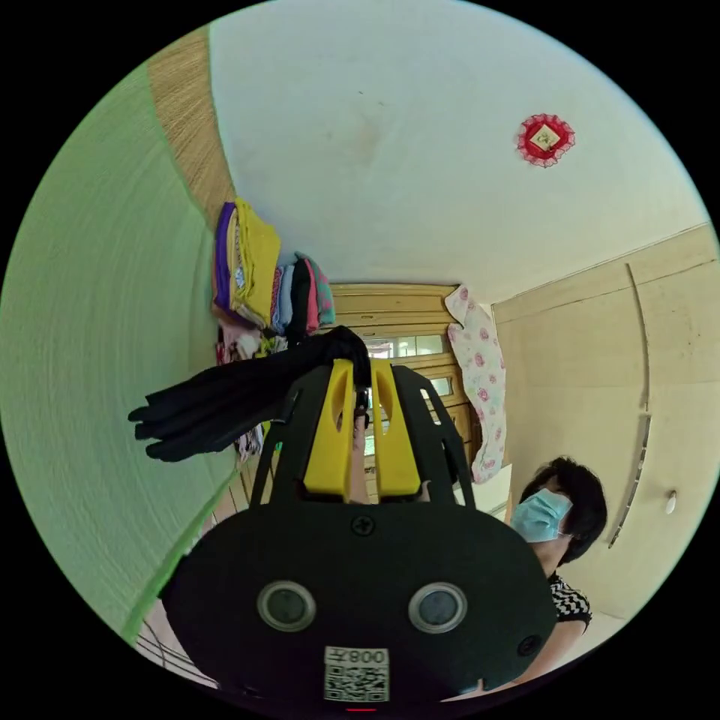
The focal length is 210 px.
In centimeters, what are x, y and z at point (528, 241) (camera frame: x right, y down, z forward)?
(137.1, -103.0, 122.9)

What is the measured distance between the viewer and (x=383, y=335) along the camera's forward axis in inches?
75.74

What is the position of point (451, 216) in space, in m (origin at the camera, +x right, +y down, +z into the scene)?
(0.556, -0.933, 1.044)

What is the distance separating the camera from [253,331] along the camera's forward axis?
0.875 m

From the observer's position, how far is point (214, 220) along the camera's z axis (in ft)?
1.823

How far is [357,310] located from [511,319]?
8.617 ft

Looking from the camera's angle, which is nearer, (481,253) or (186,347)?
(186,347)

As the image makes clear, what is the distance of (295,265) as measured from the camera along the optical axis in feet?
4.399

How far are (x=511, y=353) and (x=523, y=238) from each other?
220.2 cm

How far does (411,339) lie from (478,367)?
0.806m

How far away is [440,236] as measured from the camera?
1.266 m

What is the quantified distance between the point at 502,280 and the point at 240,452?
291.2cm

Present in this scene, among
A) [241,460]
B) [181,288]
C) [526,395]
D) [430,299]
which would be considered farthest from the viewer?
[526,395]

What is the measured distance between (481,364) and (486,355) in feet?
0.507

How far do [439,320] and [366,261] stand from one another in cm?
97.8

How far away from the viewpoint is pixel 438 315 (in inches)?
80.75

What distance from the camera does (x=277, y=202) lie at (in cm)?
81.3

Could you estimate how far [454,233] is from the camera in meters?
1.222

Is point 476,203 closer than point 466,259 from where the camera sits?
Yes

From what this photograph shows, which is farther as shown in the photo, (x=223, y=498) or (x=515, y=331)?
(x=515, y=331)

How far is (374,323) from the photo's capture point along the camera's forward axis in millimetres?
1907

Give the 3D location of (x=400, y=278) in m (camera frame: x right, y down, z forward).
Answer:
(0.378, -0.862, 1.941)

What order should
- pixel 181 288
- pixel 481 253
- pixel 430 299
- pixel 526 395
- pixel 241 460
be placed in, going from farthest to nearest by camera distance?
pixel 526 395, pixel 430 299, pixel 481 253, pixel 241 460, pixel 181 288
